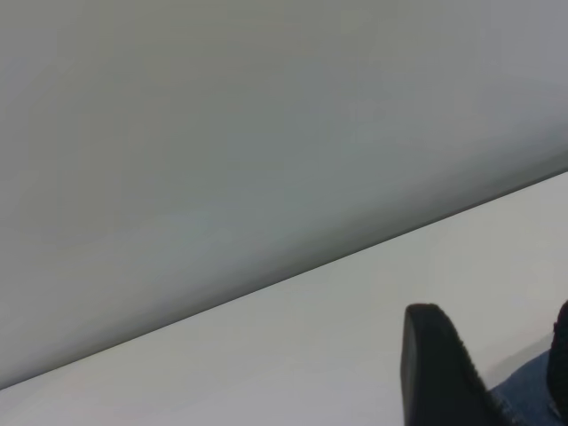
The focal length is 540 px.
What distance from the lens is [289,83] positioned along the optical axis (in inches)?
18.04

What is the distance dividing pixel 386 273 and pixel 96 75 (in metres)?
0.31

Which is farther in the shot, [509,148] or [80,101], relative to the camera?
[509,148]

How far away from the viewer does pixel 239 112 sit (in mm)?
465

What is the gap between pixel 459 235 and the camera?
535 millimetres

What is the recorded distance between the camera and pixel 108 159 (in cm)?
46.5

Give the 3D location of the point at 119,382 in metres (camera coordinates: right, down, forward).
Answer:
(-0.168, 0.161, 0.540)

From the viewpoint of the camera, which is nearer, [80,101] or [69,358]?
[80,101]

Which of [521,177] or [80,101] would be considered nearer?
[80,101]

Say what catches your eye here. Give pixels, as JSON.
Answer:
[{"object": "pants", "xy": [528, 394]}]

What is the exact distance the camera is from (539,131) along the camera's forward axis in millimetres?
586

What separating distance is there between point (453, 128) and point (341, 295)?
0.20 metres

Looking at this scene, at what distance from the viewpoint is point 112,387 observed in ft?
1.76

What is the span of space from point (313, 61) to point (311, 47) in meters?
0.01

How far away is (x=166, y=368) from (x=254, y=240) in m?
0.16

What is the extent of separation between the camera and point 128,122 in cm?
44.5

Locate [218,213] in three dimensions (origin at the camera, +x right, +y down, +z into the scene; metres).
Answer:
(-0.071, -0.006, 0.543)

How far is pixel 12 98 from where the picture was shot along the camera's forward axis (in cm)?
40.8
